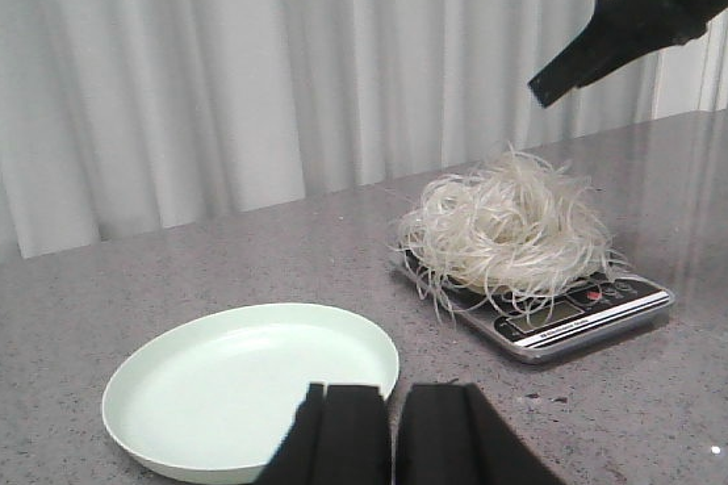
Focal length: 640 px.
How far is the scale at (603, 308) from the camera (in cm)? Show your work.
True size ≈ 14.1 cm
Opposite edges: (474, 327), (665, 309)
Size in pixels = sqrt((665 - 474)^2 + (327 - 309)^2) = 192 px
Depth = focal length * true size / size in pixels = 640 * 14.1 / 192 = 47.0 cm
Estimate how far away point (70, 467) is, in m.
0.375
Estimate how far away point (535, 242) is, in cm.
47.5
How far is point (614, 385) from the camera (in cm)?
41.9
